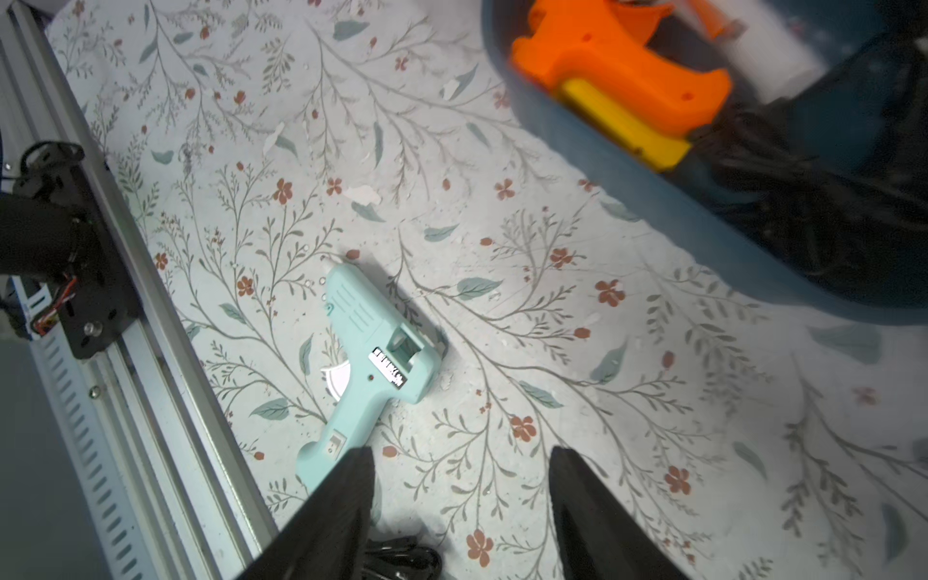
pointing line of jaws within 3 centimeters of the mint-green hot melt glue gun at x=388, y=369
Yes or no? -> no
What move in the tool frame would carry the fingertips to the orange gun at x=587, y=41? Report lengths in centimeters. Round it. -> 7 centimeters to the right, 12 centimeters up and 15 centimeters forward
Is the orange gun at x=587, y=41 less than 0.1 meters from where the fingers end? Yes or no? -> no
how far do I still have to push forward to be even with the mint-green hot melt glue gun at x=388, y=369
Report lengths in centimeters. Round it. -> about 10 centimeters
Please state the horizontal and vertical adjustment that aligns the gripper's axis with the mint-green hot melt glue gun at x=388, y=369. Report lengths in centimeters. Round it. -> 5 centimeters to the left and 5 centimeters down
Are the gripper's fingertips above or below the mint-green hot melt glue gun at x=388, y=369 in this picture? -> below
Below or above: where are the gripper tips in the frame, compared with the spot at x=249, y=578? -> above
